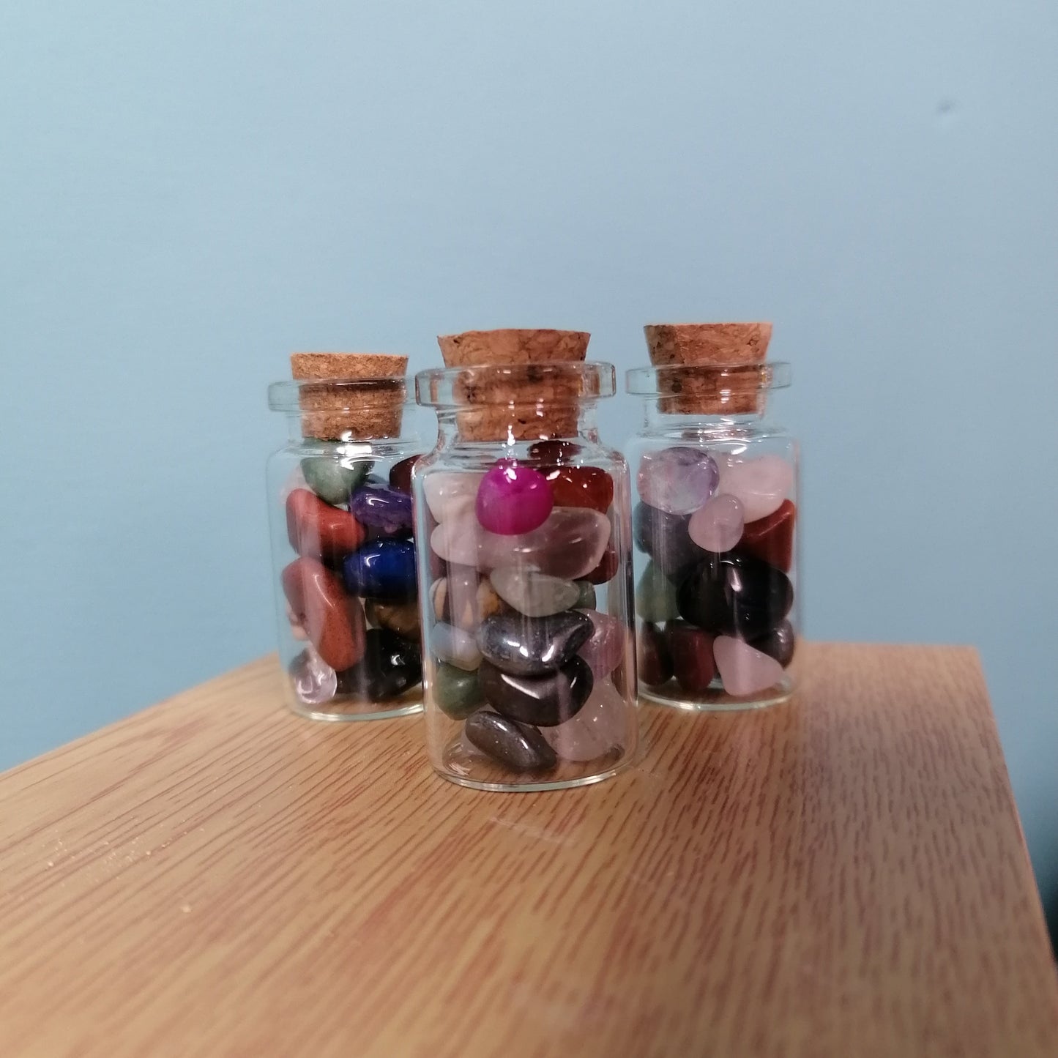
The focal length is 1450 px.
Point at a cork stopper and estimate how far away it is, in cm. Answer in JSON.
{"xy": [520, 389], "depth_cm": 15.4}
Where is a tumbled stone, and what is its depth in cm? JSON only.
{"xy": [553, 545], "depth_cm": 15.2}
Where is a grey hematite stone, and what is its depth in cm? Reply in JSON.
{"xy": [534, 641], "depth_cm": 14.9}
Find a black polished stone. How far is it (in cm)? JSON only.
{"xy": [734, 596], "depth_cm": 17.3}
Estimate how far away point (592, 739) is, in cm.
15.6
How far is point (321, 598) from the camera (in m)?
0.177
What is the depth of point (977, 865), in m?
0.133
